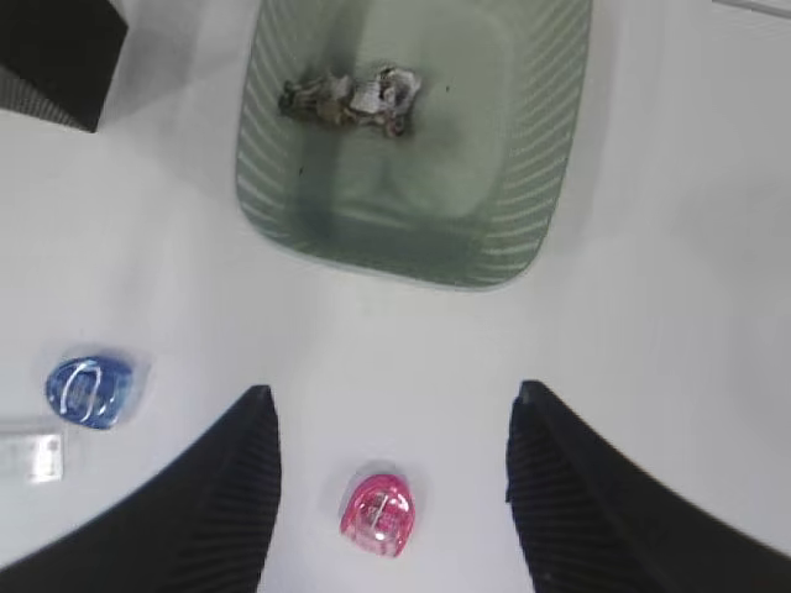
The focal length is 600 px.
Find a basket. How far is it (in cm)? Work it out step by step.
Position in the image: (532, 210)
Endpoints: (241, 108), (569, 149)
Size in the image = √((569 − 241)² + (149 − 108)²) = 331 px
Real size ≈ 15.5 cm
Depth = focal length × real size / size in the image = 600 × 15.5 / 331 = 28.1 cm
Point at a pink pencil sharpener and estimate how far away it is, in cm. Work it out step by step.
Position in the image: (380, 514)
Endpoints: (373, 553), (383, 472)
Size in the image = √((383 − 373)² + (553 − 472)²) = 82 px
Real size ≈ 4.5 cm
Depth = focal length × real size / size in the image = 600 × 4.5 / 82 = 32.9 cm
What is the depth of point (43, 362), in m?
0.345
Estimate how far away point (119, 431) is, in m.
0.345
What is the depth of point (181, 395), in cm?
34.9
